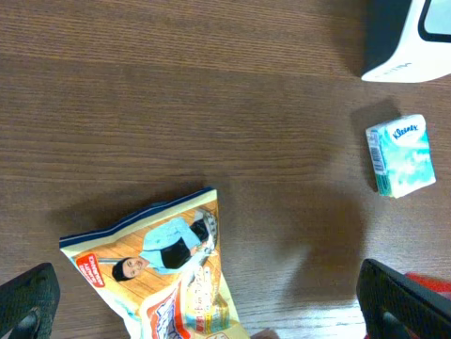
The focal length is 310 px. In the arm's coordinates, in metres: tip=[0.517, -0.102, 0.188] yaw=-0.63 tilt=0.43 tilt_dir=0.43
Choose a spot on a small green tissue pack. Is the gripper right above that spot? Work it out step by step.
Small green tissue pack: at (399, 155)
Spot straight below the gripper: (163, 188)
Gap right in the image ≈ 0.232 m
Gap up in the image ≈ 0.031 m
Image right, in the arm's axes = (cos(yaw), sin(yaw)) = (cos(-0.63), sin(-0.63)) = (0.808, -0.589)
Image up, in the arm's axes = (-sin(yaw), cos(yaw)) = (0.589, 0.808)
Move = gap right * image right + gap up * image up = 0.232 * (0.808, -0.589) + 0.031 * (0.589, 0.808) = (0.206, -0.112) m
Goal = tip + move = (0.517, -0.102) + (0.206, -0.112) = (0.723, -0.214) m
Length of the move = sqrt(0.206^2 + (-0.112)^2) = 0.234 m
Lined up (within 0.02 m)? 0.234 >= 0.02, so no
